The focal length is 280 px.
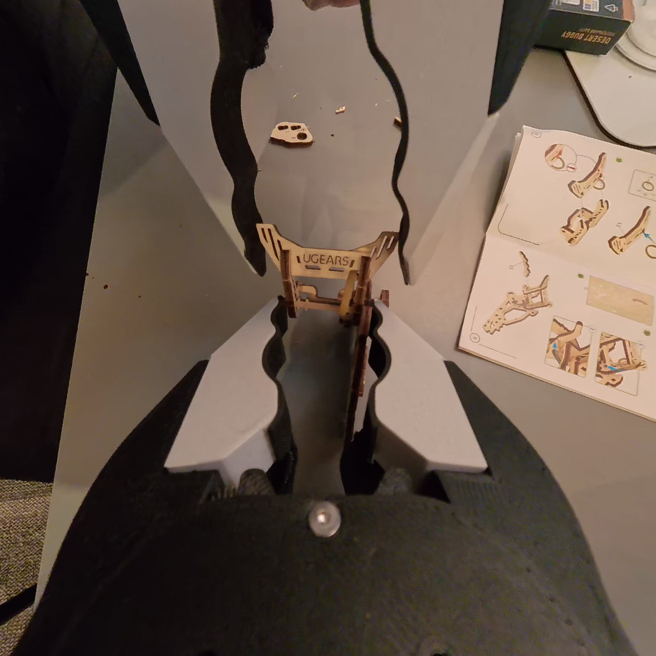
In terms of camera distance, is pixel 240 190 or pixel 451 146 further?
pixel 240 190

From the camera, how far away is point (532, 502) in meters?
0.056

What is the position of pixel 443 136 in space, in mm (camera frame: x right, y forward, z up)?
(30, 70, 49)

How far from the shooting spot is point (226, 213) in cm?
10.1

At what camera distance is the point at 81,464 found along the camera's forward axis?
148 mm

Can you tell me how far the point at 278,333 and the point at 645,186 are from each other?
26.1 centimetres

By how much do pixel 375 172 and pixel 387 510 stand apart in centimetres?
21.9

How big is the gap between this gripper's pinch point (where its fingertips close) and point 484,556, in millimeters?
122

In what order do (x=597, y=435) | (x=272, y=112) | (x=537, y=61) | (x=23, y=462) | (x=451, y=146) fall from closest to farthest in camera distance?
(x=451, y=146), (x=272, y=112), (x=597, y=435), (x=23, y=462), (x=537, y=61)

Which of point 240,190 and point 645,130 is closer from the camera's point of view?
point 240,190

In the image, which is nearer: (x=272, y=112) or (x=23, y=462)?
(x=272, y=112)

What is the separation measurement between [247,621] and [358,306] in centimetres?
10.0

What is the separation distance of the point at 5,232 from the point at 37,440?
0.143 m

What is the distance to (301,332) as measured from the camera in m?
0.172

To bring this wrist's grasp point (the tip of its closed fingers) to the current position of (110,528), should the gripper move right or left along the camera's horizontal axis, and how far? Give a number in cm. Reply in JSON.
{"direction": "left", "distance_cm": 4.1}

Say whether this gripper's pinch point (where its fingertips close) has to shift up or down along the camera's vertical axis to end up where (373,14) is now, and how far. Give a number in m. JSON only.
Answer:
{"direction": "up", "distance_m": 0.050}

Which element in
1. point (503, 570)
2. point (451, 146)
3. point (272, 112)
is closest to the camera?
point (503, 570)

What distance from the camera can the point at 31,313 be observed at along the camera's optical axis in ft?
0.584

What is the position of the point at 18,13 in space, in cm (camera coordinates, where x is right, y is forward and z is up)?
(-25.5, 22.6, 25.9)

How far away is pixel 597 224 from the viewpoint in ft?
0.603

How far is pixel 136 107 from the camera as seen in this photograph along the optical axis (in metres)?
0.221

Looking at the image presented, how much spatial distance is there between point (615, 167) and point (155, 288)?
317 mm

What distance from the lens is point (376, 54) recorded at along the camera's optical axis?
0.062 m

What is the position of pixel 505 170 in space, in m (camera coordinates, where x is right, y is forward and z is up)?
(0.136, 0.210, 0.120)

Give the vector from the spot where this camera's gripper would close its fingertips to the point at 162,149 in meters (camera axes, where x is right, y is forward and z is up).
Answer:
(-0.127, 0.057, 0.121)

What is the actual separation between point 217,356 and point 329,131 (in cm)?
21.2

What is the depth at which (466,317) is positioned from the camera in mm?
175
